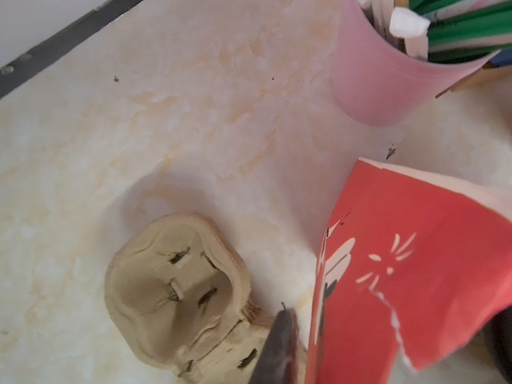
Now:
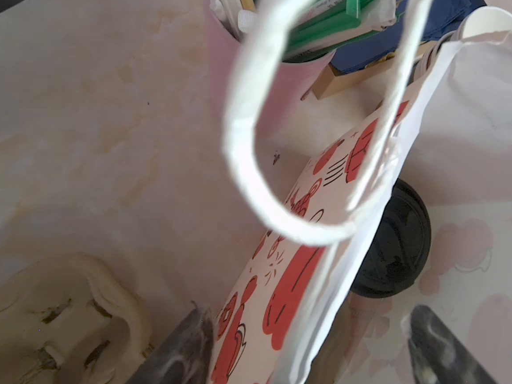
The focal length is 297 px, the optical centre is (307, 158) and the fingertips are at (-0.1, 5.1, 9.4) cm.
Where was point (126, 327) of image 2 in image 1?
[229, 283]
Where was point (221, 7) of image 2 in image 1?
out of view
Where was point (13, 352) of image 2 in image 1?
[149, 282]
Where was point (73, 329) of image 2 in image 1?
[191, 272]
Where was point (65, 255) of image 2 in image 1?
[191, 214]
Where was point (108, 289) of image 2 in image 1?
[215, 247]
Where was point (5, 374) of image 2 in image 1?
[144, 300]
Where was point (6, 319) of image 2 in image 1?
[144, 257]
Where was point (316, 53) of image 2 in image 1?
[473, 51]
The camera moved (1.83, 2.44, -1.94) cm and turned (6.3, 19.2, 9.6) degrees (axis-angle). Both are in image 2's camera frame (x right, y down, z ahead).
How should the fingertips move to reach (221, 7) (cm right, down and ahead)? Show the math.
Match in image 1: out of view, so can't triangulate
Depth by eye ≈ 17.7 cm
Right of the camera ≈ -5.2 cm
Down from the camera ≈ -8.4 cm
From the fingertips = (right, down, depth) - fingertips = (-5.2, -8.4, 17.7) - (-0.1, 5.1, 9.4) = (-5.1, -13.5, 8.3) cm
Between the fingers? no
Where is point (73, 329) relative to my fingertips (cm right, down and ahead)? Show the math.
Match in image 1: (191, 272)
Lens distortion: small
With the camera's turn undone = (191, 272) rotated by (-6.3, -19.2, -9.6) degrees = (73, 375)
Parallax in y = 375 - 329 = 46 px
Pixels from centre = 375 - 158 = 217 px
Depth = (focal length × move down - pixels from centre × move ahead) / parallax = (297 × 2.44 - 217 × (-1.94)) / 46 = (724.68 - (-420.98)) / 46 = 1145.66 / 46 = 24.9 cm
Right of the camera ≈ -19.6 cm
Down from the camera ≈ 13.4 cm
From the fingertips = (right, down, depth) - fingertips = (-19.6, 13.4, 24.9) - (-0.1, 5.1, 9.4) = (-19.5, 8.3, 15.5) cm
Between the fingers? no
